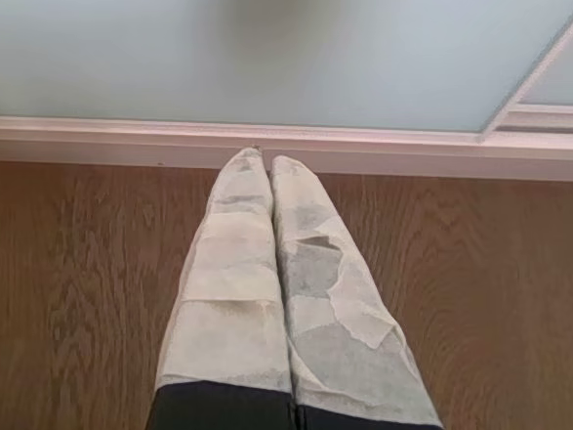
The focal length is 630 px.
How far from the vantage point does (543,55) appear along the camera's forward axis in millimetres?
642

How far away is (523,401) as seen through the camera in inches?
30.91

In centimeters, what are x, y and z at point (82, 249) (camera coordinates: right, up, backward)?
(-25.1, -4.3, -75.0)

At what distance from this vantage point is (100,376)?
69.9cm

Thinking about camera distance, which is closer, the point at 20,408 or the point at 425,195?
the point at 20,408

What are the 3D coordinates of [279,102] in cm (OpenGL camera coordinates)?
(-1.0, 12.5, -70.2)

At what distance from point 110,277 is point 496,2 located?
1.647 feet

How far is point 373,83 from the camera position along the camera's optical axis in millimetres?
677

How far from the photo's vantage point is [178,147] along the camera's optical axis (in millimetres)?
775

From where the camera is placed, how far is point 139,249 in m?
0.761

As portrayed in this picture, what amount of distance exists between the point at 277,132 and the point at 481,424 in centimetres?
41.7

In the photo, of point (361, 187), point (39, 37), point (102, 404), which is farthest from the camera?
point (361, 187)

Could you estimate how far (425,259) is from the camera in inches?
32.33

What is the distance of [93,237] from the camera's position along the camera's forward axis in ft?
2.485

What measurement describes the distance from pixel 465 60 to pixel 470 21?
5.9 centimetres

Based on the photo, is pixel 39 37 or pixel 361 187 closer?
pixel 39 37

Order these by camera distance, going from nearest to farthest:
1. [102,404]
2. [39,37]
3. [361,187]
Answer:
[39,37], [102,404], [361,187]

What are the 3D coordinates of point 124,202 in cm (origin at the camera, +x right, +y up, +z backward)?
(-20.7, 1.5, -78.1)

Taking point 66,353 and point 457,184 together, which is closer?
point 66,353

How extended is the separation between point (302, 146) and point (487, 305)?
0.304m

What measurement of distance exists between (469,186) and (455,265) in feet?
0.372

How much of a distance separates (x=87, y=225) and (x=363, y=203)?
1.161ft

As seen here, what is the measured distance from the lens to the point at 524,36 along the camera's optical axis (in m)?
0.613
